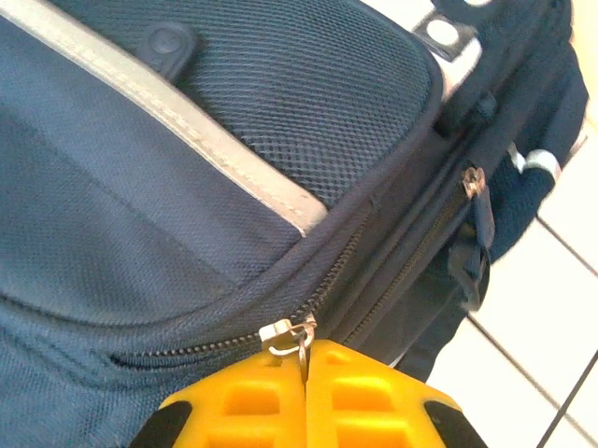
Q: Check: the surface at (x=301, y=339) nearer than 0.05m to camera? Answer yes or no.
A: No
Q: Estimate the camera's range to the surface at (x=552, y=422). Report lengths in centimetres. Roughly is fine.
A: 24cm
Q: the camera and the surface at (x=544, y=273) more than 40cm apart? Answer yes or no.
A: No
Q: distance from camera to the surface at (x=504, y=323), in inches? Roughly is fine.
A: 10in
